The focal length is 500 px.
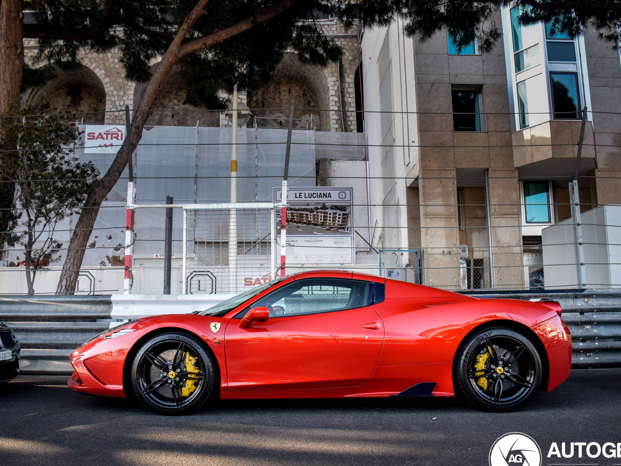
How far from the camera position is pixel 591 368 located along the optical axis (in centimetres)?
574

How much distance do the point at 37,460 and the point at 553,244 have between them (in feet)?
23.9

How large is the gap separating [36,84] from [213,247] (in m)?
8.28

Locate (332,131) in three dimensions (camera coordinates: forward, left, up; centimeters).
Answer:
(2633, -116, 533)

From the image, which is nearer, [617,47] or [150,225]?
[617,47]

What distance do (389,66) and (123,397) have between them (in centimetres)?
1884

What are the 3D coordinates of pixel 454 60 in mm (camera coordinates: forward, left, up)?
(17179, -4891, 5850)

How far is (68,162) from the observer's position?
857 cm

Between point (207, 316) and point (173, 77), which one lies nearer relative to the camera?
point (207, 316)

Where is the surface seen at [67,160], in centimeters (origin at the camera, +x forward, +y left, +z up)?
(879, 430, 128)

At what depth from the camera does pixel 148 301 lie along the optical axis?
18.8 feet

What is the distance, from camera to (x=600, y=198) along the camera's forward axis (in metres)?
15.4

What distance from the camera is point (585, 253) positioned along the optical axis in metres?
10.8

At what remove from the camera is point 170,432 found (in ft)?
10.9

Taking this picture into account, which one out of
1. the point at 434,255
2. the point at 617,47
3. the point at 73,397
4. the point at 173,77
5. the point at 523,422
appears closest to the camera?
the point at 523,422

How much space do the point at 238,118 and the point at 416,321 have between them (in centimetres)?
1871

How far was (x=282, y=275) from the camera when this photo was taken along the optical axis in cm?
598

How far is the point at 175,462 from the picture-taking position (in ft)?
8.93

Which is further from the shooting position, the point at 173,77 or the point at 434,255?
the point at 173,77

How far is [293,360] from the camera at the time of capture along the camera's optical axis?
379 cm

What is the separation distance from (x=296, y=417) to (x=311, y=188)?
16.0m

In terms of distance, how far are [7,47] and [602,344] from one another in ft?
33.2

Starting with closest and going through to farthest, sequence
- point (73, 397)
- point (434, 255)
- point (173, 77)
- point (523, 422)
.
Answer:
1. point (523, 422)
2. point (73, 397)
3. point (434, 255)
4. point (173, 77)
